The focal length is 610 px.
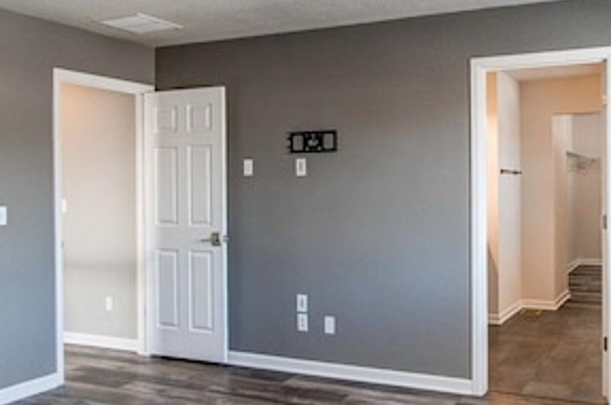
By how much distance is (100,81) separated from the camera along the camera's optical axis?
492 centimetres

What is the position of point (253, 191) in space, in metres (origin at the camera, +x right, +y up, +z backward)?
(-0.36, 0.09, -4.85)

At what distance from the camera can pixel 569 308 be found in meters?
6.42

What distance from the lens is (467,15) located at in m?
3.87

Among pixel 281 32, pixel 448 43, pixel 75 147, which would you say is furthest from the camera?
pixel 75 147

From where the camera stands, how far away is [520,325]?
5698mm

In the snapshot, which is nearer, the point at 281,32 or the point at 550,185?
the point at 281,32

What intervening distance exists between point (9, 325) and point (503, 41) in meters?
3.67

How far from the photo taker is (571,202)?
8.25 metres

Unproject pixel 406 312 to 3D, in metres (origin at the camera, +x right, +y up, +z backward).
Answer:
(0.71, -0.75, -4.18)

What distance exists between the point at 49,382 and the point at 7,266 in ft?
2.85

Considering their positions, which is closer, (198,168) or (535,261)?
(198,168)

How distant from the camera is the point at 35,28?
4.46m

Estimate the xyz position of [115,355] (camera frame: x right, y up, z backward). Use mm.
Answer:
(-1499, -1246, -5460)

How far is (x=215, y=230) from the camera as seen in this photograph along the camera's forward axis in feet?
16.3

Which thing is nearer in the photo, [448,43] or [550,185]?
[448,43]

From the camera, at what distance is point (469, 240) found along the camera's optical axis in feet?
12.8

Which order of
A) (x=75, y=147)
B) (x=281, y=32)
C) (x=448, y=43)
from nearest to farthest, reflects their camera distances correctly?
(x=448, y=43) → (x=281, y=32) → (x=75, y=147)

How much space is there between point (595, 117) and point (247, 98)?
623cm

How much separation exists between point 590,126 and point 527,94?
302 centimetres

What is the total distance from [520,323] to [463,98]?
2.86 metres

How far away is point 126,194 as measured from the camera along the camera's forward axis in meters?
5.50

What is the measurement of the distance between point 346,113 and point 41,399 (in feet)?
9.00
